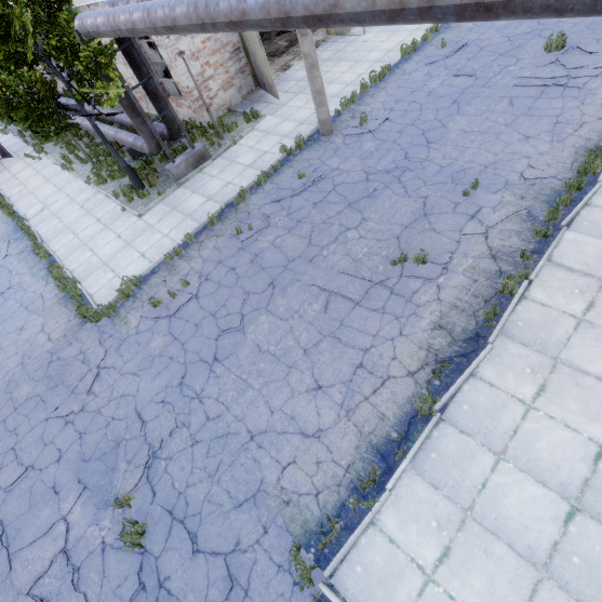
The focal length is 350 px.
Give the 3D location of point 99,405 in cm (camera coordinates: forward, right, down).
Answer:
(818, -472, 246)

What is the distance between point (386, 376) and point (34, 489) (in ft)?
25.3

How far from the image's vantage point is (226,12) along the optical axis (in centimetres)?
558

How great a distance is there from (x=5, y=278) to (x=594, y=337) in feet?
58.0

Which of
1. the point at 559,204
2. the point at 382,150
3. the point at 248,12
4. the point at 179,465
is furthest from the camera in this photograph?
the point at 382,150

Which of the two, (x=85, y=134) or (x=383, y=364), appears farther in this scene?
(x=85, y=134)

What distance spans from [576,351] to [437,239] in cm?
364

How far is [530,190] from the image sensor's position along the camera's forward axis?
834cm

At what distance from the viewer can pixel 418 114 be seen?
11743mm

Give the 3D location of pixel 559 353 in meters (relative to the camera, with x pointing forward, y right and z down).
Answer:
(5.99, 4.49, 0.92)

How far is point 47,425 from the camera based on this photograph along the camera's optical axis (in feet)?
27.2

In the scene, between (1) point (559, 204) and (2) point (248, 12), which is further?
(1) point (559, 204)

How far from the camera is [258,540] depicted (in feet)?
18.5

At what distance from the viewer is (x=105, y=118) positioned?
1794cm

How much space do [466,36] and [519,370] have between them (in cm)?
1502

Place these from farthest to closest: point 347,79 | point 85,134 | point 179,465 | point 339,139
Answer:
point 85,134 → point 347,79 → point 339,139 → point 179,465

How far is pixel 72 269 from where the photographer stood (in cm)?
1206

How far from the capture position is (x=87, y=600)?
583cm

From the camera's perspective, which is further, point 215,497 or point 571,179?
point 571,179

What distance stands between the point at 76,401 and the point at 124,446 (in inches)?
85.1

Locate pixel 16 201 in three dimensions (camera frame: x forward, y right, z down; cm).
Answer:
(1729, -1415, -496)

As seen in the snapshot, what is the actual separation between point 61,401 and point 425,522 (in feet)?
28.0

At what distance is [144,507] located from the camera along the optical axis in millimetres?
6474
